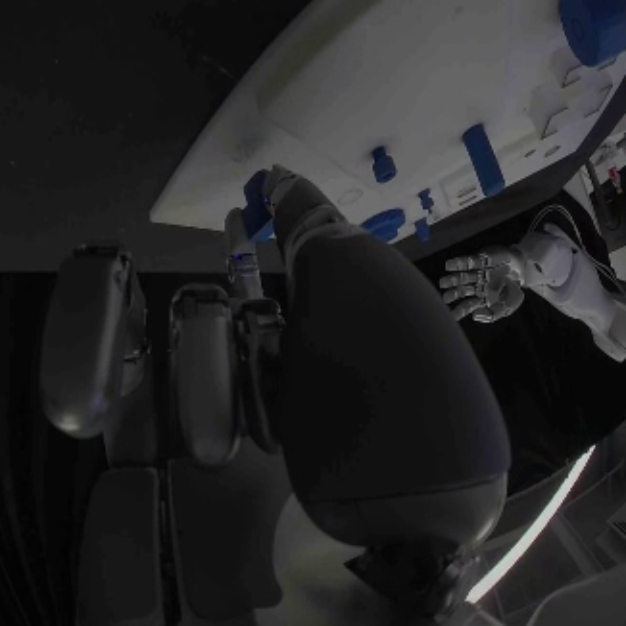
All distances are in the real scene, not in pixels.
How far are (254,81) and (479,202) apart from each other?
42.0cm

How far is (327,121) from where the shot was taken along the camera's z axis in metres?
0.102

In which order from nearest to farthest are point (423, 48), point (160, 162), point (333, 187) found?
point (423, 48)
point (160, 162)
point (333, 187)

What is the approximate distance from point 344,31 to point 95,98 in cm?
10.0

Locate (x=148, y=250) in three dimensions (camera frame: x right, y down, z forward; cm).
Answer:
(-14.5, -4.1, 19.6)

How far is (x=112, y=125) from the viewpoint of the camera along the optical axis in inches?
3.16

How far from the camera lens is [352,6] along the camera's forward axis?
5.9 cm

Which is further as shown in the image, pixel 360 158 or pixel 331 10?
pixel 360 158

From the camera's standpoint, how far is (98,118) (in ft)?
0.240

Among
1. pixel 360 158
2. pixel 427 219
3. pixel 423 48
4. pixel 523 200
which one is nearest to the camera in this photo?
pixel 423 48

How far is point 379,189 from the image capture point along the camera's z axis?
183mm

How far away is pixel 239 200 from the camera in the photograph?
167 mm

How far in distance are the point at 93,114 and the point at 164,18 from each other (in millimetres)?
49

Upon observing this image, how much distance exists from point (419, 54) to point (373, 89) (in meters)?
0.023

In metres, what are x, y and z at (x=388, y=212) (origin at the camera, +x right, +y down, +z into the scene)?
(0.086, -0.089, 0.274)

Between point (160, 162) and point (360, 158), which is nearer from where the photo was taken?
point (160, 162)

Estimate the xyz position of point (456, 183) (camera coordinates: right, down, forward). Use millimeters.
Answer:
(152, -104, 233)

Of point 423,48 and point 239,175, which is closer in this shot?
point 423,48

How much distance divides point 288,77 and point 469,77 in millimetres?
90

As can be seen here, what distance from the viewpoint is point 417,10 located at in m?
0.057

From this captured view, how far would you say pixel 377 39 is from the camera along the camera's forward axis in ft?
0.219

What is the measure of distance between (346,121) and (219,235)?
14.9cm

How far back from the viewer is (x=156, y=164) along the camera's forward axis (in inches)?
4.45
